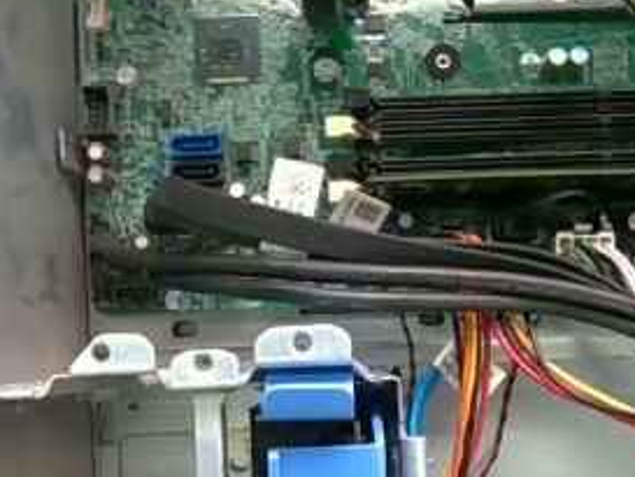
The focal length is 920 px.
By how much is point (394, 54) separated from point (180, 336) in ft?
0.390

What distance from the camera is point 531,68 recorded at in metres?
0.314

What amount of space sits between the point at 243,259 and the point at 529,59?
5.21 inches

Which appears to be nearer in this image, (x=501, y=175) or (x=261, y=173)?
(x=501, y=175)

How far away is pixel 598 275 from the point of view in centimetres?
25.0

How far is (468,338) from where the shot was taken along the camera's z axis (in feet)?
0.816

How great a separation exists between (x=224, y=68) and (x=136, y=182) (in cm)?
4.8

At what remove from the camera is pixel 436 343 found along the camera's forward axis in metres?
0.311

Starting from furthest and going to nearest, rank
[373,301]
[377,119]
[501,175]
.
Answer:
[377,119] > [501,175] > [373,301]

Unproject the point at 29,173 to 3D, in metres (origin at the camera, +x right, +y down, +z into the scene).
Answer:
(-0.081, -0.018, 0.267)

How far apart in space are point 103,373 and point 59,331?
0.124 meters

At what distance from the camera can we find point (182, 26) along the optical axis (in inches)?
12.66

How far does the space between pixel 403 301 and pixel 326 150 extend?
0.298 feet

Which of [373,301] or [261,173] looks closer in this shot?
[373,301]

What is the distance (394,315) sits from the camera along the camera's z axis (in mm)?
313

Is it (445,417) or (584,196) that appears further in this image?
(445,417)

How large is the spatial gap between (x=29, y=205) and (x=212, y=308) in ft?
0.238

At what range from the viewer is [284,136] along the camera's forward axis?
31.5 cm

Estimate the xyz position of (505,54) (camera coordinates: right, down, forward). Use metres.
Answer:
(0.064, -0.061, 0.316)

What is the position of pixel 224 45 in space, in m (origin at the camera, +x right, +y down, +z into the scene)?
(-0.031, -0.063, 0.320)

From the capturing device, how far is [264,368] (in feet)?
0.548

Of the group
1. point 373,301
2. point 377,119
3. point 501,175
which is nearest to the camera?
point 373,301

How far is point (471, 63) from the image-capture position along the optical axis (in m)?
0.316
